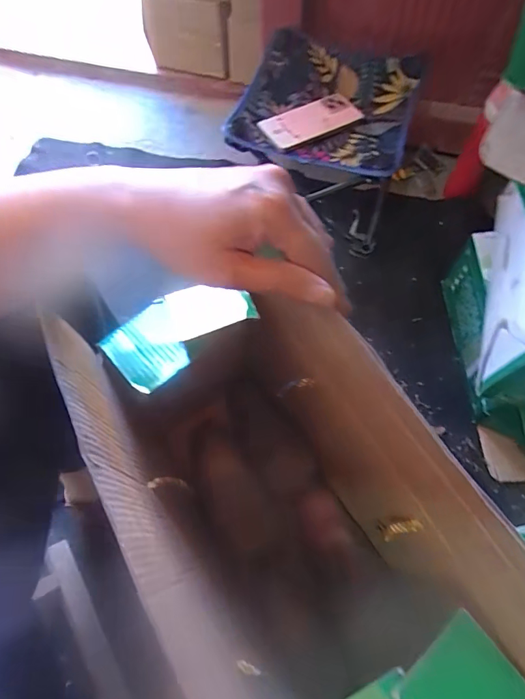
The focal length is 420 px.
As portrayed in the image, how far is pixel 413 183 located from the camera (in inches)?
33.87

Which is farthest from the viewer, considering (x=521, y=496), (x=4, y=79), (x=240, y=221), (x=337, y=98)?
(x=4, y=79)

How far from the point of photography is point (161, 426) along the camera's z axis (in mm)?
518

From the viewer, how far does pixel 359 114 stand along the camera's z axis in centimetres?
66.8

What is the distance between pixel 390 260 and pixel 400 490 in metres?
0.565

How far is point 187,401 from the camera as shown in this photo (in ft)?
1.670

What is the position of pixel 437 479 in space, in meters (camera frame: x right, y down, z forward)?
(0.098, 0.073, 0.235)

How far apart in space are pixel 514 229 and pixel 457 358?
8.97 inches

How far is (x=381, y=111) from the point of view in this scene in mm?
670

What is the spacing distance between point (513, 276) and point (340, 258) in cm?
32.8

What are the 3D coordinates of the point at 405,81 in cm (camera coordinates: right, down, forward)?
(22.7, -42.7, 66.8)

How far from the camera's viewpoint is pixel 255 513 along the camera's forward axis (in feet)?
1.493

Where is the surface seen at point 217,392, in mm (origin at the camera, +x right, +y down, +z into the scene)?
(-53, 51, 503)

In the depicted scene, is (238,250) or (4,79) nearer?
(238,250)

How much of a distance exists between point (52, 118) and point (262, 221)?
115.8 cm

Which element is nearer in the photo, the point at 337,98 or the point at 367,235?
the point at 337,98

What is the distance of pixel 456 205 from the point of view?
780 millimetres

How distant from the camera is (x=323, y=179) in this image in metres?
0.651

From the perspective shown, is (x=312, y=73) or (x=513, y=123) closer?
(x=513, y=123)

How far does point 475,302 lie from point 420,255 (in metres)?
0.175

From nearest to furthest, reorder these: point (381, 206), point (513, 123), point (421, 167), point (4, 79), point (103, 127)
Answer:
point (513, 123) < point (381, 206) < point (421, 167) < point (4, 79) < point (103, 127)

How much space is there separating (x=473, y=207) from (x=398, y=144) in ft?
0.814

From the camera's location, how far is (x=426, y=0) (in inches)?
27.57
